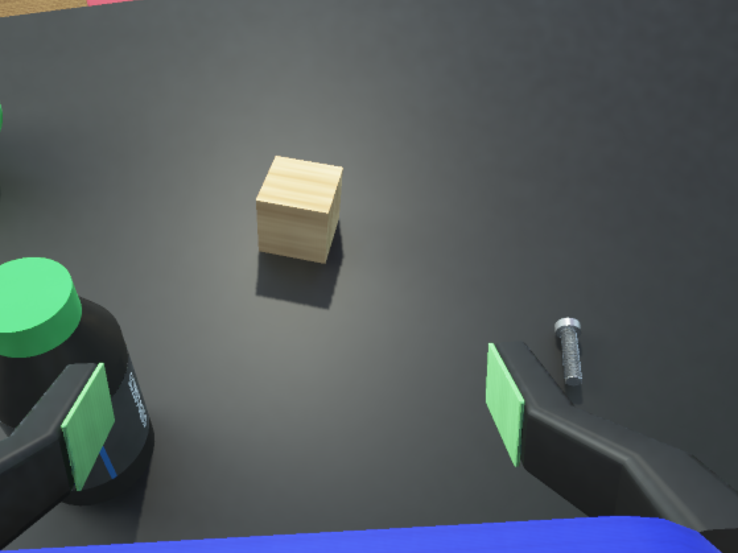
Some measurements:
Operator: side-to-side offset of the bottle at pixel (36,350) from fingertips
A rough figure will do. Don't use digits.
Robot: Eight centimetres left.
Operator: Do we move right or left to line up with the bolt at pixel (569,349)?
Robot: Right.
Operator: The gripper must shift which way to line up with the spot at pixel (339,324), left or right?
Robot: Right.
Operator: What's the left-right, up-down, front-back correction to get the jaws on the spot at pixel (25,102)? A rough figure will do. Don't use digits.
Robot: Twenty centimetres left, three centimetres up and thirty-two centimetres forward.
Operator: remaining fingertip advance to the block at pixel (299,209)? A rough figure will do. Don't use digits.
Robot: Eighteen centimetres.
